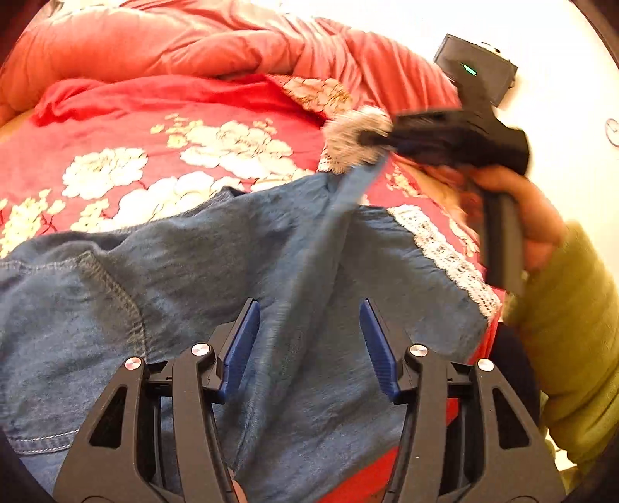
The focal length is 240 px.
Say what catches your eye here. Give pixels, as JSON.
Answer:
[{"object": "olive sleeve", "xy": [573, 329]}]

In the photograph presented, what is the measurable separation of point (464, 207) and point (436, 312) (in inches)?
3.72

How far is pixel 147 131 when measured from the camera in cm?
25.3

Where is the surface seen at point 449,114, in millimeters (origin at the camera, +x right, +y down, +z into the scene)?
(111, -105, 143)

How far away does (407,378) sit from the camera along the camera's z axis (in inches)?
2.44

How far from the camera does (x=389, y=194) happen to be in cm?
36.4

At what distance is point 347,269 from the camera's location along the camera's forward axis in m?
0.194

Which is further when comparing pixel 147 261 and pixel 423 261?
pixel 423 261

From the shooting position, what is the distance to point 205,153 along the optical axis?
0.258m

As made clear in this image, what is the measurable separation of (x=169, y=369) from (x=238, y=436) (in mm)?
45

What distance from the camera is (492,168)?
0.142 meters

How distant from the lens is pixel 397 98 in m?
0.497

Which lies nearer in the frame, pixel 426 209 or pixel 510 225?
pixel 510 225

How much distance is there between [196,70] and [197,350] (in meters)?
0.527

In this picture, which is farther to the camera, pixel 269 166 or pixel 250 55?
pixel 250 55

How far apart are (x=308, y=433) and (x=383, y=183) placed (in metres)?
0.381

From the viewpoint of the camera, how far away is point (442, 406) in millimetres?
46

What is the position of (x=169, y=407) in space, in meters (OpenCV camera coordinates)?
(-0.062, 0.071, 0.075)
